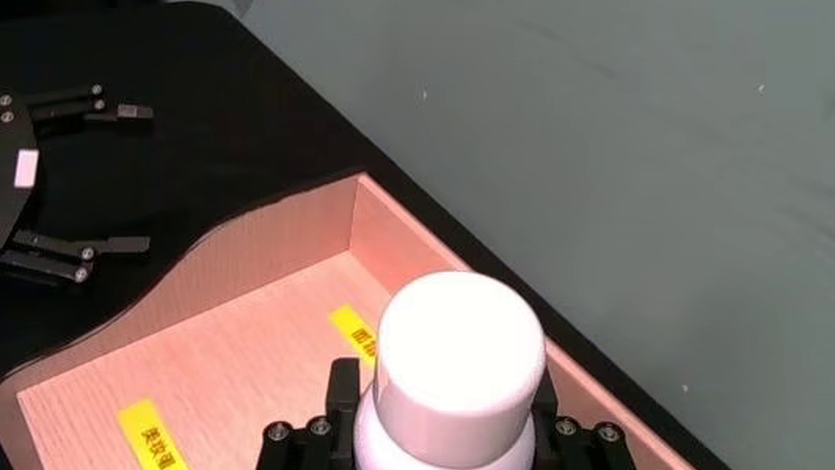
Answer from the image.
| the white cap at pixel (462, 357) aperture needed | 1.2 in. |
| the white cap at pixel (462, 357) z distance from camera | 4.6 in. |
